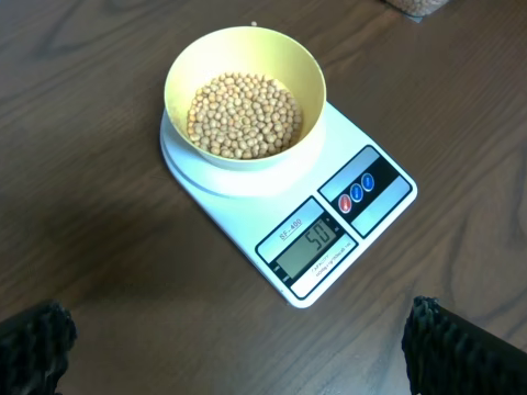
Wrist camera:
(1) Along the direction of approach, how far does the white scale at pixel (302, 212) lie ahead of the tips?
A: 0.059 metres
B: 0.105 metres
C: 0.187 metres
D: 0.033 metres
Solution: C
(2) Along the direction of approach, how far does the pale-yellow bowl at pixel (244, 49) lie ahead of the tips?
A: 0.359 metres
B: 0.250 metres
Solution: B
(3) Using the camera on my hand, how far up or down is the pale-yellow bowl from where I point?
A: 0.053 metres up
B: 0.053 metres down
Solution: A
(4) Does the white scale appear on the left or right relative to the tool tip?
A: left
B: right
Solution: B
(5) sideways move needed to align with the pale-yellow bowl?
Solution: 0.003 metres right.
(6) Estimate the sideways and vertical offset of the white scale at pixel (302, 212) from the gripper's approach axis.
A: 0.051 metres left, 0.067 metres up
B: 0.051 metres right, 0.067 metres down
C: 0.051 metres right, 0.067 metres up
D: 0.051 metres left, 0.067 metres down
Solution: B
